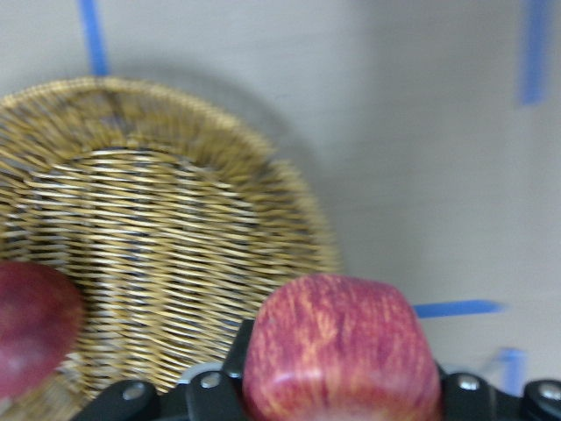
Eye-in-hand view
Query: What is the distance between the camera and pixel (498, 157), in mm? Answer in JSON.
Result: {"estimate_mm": 247}
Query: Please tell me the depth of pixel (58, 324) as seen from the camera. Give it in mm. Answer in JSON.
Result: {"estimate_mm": 233}
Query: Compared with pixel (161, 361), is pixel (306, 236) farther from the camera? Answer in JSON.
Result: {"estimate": false}
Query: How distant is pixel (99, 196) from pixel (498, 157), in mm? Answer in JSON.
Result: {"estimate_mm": 248}
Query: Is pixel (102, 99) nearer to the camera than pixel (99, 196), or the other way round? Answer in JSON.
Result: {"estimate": "pixel (102, 99)"}
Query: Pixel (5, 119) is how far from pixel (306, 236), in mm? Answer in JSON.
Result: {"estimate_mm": 179}
